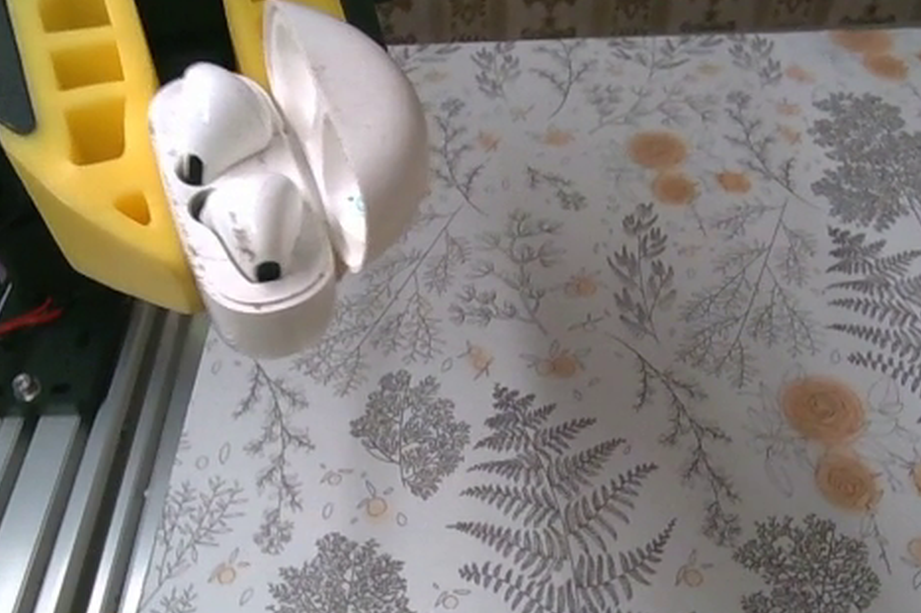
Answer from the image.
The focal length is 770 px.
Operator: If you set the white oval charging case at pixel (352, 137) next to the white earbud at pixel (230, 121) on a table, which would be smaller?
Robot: The white earbud
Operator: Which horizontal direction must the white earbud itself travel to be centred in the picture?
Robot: Right
